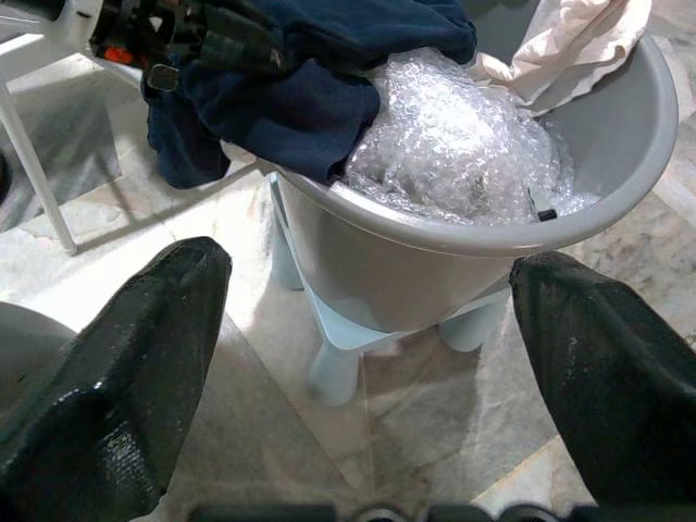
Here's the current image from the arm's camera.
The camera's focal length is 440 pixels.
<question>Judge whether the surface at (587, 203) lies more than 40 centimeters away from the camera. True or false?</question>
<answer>false</answer>
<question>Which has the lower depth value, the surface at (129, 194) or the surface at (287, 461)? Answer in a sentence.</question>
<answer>That's the surface at (287, 461).</answer>
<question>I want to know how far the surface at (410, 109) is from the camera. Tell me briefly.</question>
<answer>Looks like 26.3 centimeters.</answer>
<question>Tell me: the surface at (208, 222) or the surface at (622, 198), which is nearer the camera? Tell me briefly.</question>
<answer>Looks like the surface at (622, 198).</answer>
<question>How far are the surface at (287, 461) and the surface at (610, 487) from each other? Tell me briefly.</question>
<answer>~71.4 centimeters</answer>
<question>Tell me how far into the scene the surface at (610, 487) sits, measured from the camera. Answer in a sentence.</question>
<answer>It's 6.9 centimeters away.</answer>
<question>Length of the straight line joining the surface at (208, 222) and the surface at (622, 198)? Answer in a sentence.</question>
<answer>It's about 74.7 centimeters.</answer>
